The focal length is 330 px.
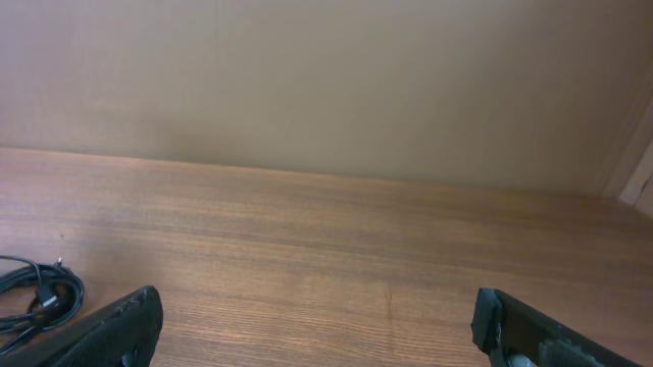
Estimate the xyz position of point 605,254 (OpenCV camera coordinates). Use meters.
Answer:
(0.387, 0.098, 0.449)

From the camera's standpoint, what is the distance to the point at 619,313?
352 millimetres

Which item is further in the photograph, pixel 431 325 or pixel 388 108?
pixel 388 108

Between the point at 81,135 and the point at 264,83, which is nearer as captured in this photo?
the point at 264,83

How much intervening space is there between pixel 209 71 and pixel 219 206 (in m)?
0.250

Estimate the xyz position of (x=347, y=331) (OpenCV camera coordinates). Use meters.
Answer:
(0.023, 0.141, 0.311)

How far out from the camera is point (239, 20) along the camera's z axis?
546 millimetres

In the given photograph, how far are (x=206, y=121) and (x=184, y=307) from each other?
0.390 meters

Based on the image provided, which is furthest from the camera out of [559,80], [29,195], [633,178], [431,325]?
[633,178]

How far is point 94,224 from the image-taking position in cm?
44.0

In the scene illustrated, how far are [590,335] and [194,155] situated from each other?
0.647 meters

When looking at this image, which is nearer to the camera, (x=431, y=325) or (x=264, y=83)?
(x=431, y=325)

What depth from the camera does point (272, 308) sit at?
0.331 meters

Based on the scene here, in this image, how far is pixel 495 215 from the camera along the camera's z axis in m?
0.532

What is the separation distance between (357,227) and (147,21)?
48.9 cm

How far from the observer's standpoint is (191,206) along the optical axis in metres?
0.497

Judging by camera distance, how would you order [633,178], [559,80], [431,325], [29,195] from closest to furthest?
[431,325] < [29,195] < [559,80] < [633,178]

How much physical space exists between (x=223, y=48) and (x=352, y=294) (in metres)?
0.456

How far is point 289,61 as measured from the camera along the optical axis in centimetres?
56.9

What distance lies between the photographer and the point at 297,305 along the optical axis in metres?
0.337

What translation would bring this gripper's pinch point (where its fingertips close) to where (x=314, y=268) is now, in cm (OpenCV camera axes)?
(-1.0, 6.6, 29.4)

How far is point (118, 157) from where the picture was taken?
2.114 feet

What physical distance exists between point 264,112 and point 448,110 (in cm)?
33.1

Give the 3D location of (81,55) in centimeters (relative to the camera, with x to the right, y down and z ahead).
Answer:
(-43.1, -22.7, 58.3)

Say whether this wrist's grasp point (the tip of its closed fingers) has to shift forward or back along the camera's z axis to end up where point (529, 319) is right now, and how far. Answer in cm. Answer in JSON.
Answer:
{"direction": "back", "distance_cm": 2.1}

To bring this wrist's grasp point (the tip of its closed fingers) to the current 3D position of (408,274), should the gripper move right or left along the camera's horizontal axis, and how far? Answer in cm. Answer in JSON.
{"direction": "right", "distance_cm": 10.1}

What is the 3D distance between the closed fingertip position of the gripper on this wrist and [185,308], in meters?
0.281
